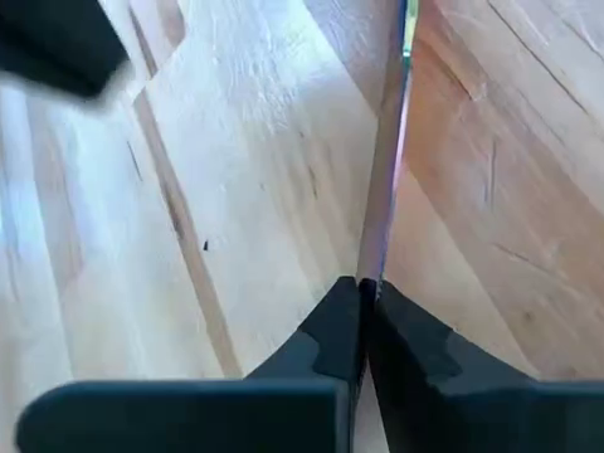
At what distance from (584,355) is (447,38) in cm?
6.5

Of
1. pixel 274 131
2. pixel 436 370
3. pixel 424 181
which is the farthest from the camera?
pixel 274 131

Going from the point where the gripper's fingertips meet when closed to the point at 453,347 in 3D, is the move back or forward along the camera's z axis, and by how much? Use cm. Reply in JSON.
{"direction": "back", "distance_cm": 4.2}

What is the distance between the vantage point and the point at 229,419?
34 mm

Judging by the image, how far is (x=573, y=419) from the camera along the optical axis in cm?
3.3

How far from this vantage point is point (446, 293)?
78 millimetres

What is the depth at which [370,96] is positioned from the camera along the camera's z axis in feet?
0.300

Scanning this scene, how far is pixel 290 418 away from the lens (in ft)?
0.111

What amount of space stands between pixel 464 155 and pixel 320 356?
0.047 metres

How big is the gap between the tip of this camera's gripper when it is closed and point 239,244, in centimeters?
3.7

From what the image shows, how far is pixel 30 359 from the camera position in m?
0.156

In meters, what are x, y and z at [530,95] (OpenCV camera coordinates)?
(0.042, -0.024, 0.073)

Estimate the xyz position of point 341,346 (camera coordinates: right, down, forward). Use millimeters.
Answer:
(7, 20, 67)

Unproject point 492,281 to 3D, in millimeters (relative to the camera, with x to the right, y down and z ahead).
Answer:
(36, 10, 74)

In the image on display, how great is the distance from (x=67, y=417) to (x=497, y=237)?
7.0 centimetres

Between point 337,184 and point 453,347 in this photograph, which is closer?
point 453,347

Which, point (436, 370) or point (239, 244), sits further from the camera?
point (239, 244)

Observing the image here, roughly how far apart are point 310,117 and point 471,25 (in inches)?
1.60

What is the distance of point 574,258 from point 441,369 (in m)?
0.032

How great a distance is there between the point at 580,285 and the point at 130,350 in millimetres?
123

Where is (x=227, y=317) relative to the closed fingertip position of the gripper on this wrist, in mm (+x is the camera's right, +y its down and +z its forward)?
(-37, 6, 1)

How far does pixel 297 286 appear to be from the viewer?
99mm

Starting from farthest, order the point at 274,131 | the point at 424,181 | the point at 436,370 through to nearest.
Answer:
the point at 274,131, the point at 424,181, the point at 436,370

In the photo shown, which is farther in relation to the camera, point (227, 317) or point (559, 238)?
point (227, 317)

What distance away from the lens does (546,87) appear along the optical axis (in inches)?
2.80

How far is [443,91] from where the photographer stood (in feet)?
0.266

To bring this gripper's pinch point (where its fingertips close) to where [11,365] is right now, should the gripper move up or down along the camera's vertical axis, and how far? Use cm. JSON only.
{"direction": "down", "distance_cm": 3.4}
